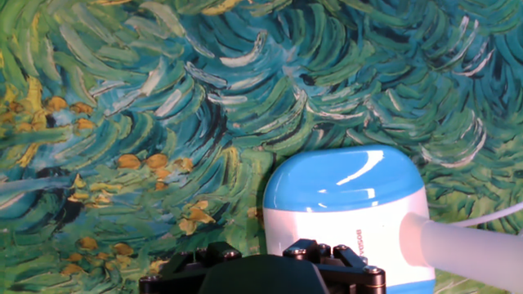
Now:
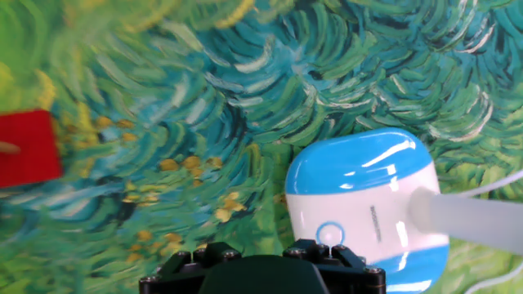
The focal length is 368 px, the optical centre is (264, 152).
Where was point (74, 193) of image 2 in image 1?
[7, 184]
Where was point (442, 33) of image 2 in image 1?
[442, 52]
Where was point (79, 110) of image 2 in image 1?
[28, 86]
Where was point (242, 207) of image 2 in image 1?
[210, 218]
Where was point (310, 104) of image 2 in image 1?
[298, 111]
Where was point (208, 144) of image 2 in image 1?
[179, 142]
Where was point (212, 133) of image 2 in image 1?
[184, 130]
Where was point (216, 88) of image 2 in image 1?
[195, 80]
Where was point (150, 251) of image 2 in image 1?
[94, 262]
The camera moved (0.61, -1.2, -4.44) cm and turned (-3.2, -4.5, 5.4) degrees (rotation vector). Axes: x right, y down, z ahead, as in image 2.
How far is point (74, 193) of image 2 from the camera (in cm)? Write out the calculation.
In image 1: (7, 184)
Lens distortion: small
Without the rotation = (7, 184) rotated by (3.2, 4.5, -5.4) degrees = (52, 184)
Parallax in x = 52 − 74 = -22 px
Pixels from centre = 52 − 264 = -212 px
Depth = (focal length × move right − pixels from centre × move ahead) ÷ parallax = (368 × 0.61 − (-212) × (-4.44)) ÷ (-22) = (224.48 − 941.28) ÷ (-22) = -716.8 ÷ (-22) = 32.6 cm
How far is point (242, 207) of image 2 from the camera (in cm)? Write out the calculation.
In image 1: (210, 218)
Lens distortion: small
Without the rotation = (210, 218) rotated by (3.2, 4.5, -5.4) degrees = (245, 200)
Parallax in y = 200 − 207 = -7 px, too small to triangulate
Depth ≈ 35.8 cm
